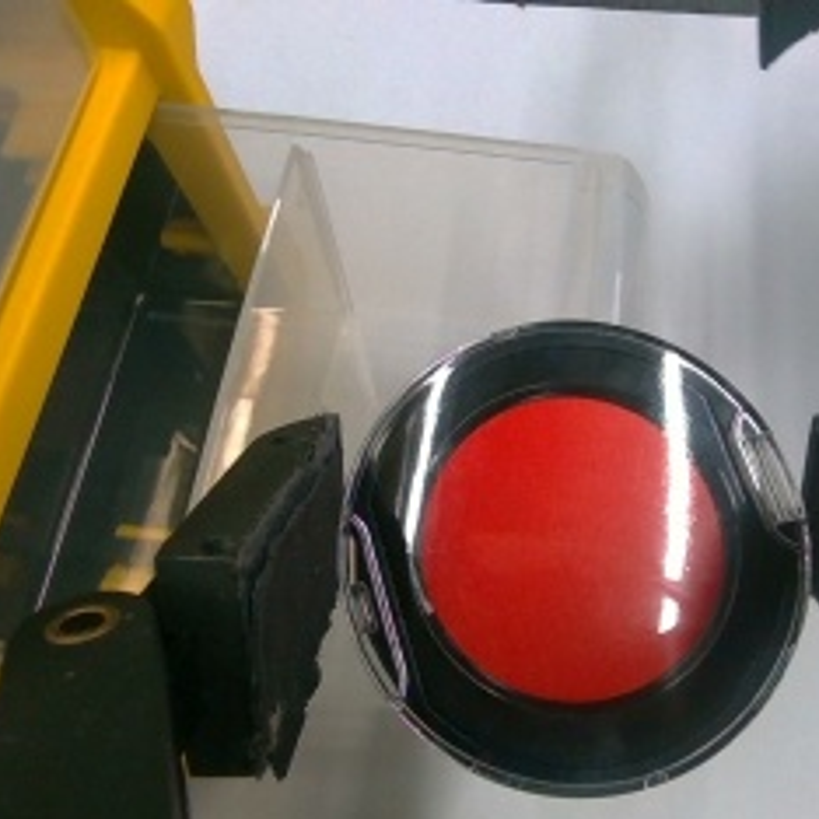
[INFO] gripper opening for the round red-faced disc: 33 mm
